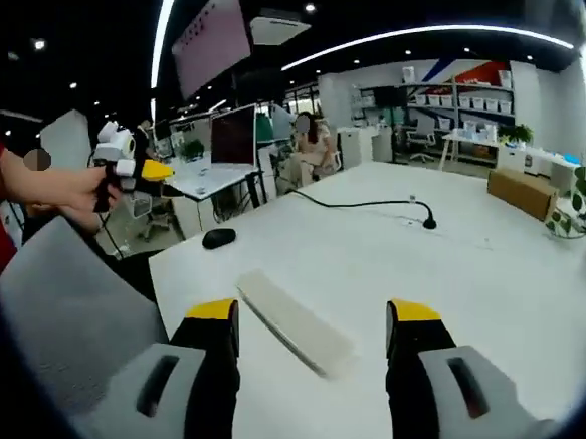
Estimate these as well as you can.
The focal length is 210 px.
Estimate how far from the lens the surface at x=426, y=60 is.

3.70 m

When you look at this photo, can you tell me which of the two, the surface at x=172, y=111 or the surface at x=350, y=74, is positioned farther away from the camera that took it?

The surface at x=350, y=74

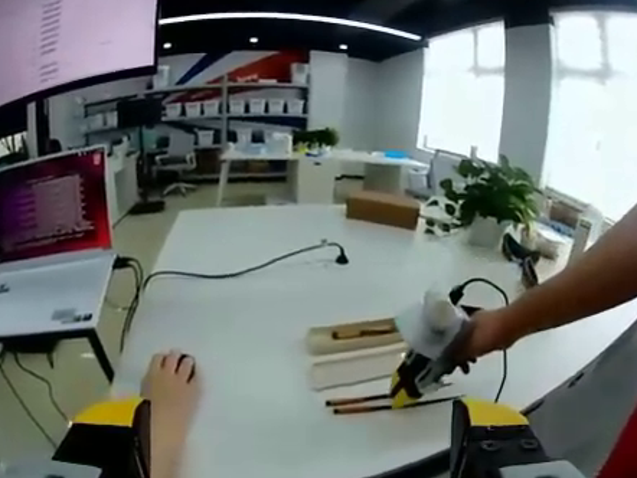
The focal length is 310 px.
Estimate how far from the lens the surface at x=198, y=262 is.

0.81 m

When you look at this photo, can you tell me which of the two, the surface at x=523, y=278 or the surface at x=365, y=79, is positioned farther away from the camera that took it?

The surface at x=365, y=79

